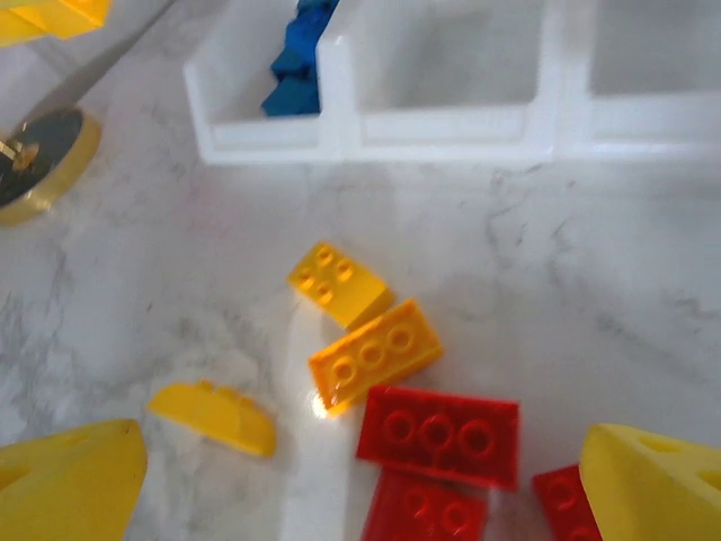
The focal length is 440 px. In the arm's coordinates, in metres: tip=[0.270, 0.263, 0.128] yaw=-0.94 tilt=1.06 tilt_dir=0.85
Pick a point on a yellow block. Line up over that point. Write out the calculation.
Yellow block: at (221, 414)
Spot straight below the gripper: (451, 501)
Gap right in the picture ≈ -0.103 m
Gap up in the picture ≈ 0.038 m
Picture right, in the arm's axes = (cos(yaw), sin(yaw)) = (cos(-0.94), sin(-0.94)) = (0.590, -0.808)
Picture up, in the arm's axes = (-sin(yaw), cos(yaw)) = (0.808, 0.590)
Move = gap right × picture right + gap up × picture up = -0.103 × (0.590, -0.808) + 0.038 × (0.808, 0.590) = (-0.030, 0.106) m
Target = tip + move = (0.270, 0.263) + (-0.030, 0.106) = (0.240, 0.369) m
Length of the move = √((-0.030)² + 0.106²) = 0.110 m
Lined up before moving (within 0.02 m)? 0.110 ≥ 0.02, so no
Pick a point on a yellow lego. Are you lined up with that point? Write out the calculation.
Yellow lego: at (334, 281)
Spot straight below the gripper: (451, 501)
Gap right in the picture ≈ -0.053 m
Gap up in the picture ≈ 0.108 m
Picture right, in the arm's axes = (cos(yaw), sin(yaw)) = (cos(-0.94), sin(-0.94)) = (0.590, -0.808)
Picture up, in the arm's axes = (-sin(yaw), cos(yaw)) = (0.808, 0.590)
Move = gap right × picture right + gap up × picture up = -0.053 × (0.590, -0.808) + 0.108 × (0.808, 0.590) = (0.056, 0.107) m
Target = tip + move = (0.270, 0.263) + (0.056, 0.107) = (0.326, 0.370) m
Length of the move = √(0.056² + 0.107²) = 0.121 m
Lined up (within 0.02 m)? 0.121 ≥ 0.02, so no
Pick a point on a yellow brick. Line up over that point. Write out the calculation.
Yellow brick: at (397, 344)
Spot straight below the gripper: (451, 501)
Gap right in the picture ≈ -0.022 m
Gap up in the picture ≈ 0.072 m
Picture right, in the arm's axes = (cos(yaw), sin(yaw)) = (cos(-0.94), sin(-0.94)) = (0.590, -0.808)
Picture up, in the arm's axes = (-sin(yaw), cos(yaw)) = (0.808, 0.590)
Move = gap right × picture right + gap up × picture up = -0.022 × (0.590, -0.808) + 0.072 × (0.808, 0.590) = (0.045, 0.060) m
Target = tip + move = (0.270, 0.263) + (0.045, 0.060) = (0.315, 0.323) m
Length of the move = √(0.045² + 0.060²) = 0.075 m
Lined up before moving (within 0.02 m)? 0.075 ≥ 0.02, so no
